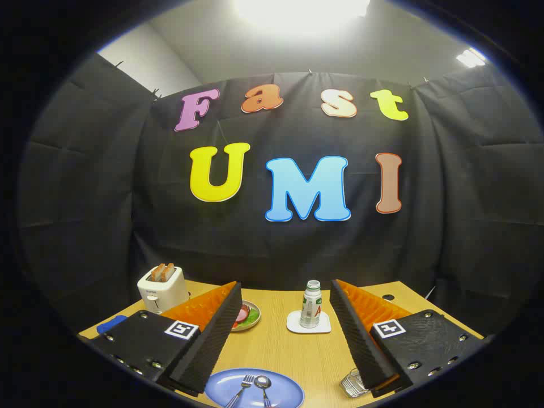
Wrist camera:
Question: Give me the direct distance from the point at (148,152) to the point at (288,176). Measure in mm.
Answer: 865 mm

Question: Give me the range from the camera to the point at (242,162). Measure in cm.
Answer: 79.7 cm

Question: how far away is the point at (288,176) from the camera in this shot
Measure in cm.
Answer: 75.6 cm

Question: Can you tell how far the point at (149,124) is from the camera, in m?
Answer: 0.932 m

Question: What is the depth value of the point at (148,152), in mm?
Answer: 905 mm

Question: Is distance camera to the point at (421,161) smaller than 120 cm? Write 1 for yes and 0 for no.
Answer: 1

